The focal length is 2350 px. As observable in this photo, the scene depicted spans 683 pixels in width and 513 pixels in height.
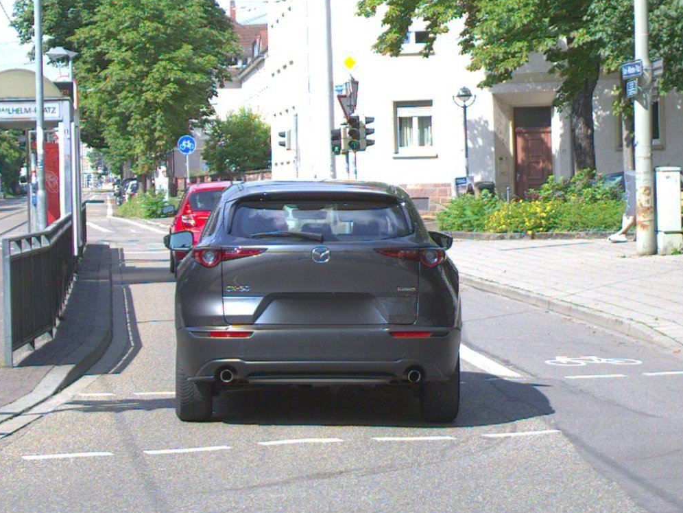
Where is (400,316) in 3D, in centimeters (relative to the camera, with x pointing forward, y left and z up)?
(1380, -35, -35)

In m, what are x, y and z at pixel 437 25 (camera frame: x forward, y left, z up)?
(68.69, -2.81, 6.70)

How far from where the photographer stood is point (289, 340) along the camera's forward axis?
13689 millimetres

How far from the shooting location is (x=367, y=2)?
69066 mm

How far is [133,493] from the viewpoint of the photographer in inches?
454

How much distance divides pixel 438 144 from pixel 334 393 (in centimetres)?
5432

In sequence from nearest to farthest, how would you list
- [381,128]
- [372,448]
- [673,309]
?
[372,448] < [673,309] < [381,128]

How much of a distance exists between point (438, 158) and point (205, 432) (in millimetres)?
54680

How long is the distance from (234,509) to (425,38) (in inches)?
2057

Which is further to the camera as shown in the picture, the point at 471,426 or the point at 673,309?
the point at 673,309

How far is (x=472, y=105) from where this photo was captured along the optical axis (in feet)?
224

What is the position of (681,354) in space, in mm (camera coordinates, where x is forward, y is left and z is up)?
(20686, -2988, -847)

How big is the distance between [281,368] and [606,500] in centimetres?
315

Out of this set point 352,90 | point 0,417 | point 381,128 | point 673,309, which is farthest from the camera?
point 352,90

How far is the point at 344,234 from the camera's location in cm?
1377

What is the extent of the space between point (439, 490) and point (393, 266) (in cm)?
273

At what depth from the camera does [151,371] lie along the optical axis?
1907cm

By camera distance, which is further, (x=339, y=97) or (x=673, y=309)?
(x=339, y=97)

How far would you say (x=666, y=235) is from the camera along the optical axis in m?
36.1

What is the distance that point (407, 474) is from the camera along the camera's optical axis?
12.1 meters

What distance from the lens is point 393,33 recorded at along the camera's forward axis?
6894 cm

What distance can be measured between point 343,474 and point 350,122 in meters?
57.5
